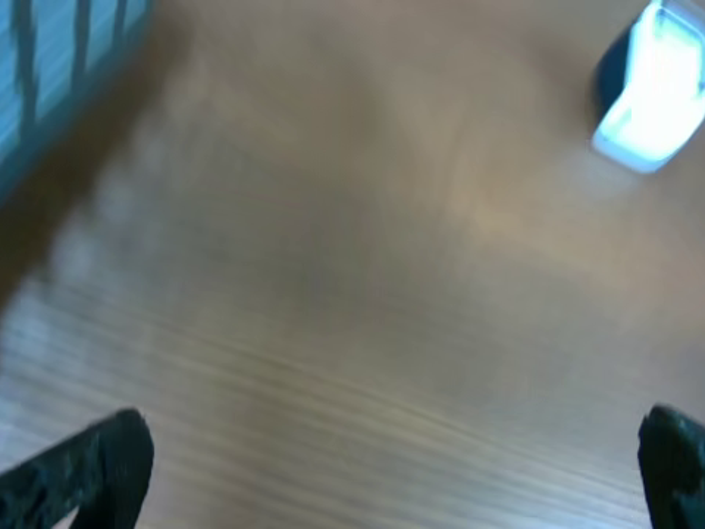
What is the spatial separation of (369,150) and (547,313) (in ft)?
0.53

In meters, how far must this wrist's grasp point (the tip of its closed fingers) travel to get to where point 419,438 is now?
0.15

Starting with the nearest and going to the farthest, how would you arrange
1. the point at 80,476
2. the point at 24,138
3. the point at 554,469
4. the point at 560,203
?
the point at 80,476 < the point at 24,138 < the point at 554,469 < the point at 560,203

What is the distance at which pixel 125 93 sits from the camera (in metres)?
0.27

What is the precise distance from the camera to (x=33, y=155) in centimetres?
23.6

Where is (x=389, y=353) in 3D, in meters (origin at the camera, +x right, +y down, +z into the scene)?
(0.020, 0.047, 0.252)

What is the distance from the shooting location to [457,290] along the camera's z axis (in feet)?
0.94

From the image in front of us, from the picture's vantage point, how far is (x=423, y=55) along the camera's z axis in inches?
15.72

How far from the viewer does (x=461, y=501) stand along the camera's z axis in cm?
22.6

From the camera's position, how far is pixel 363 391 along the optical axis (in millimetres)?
237

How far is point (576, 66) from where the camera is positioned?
496 millimetres

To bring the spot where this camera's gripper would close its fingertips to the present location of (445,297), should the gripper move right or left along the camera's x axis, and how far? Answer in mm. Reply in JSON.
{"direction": "right", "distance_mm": 48}

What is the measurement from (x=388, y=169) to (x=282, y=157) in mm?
71

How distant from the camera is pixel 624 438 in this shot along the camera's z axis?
0.28 m

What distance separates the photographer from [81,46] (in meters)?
0.22

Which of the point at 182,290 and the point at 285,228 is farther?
the point at 285,228

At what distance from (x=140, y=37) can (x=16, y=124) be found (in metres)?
0.13

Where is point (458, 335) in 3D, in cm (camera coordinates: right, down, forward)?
(6.2, 4.1, 27.2)

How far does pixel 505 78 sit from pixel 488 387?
30.1 cm

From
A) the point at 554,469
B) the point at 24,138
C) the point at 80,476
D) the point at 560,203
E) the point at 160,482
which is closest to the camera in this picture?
the point at 80,476

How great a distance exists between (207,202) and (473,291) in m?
0.16

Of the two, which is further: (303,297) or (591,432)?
(591,432)

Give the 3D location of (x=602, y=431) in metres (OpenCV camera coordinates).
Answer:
(0.152, 0.101, 0.274)

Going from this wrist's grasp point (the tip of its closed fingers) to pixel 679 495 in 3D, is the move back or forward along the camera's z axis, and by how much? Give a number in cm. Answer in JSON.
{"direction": "back", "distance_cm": 1.9}

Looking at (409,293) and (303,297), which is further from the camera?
(409,293)

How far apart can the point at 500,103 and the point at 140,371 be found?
348mm

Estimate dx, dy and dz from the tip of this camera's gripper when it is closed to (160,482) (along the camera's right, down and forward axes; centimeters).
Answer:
(-8.2, 5.1, 9.7)
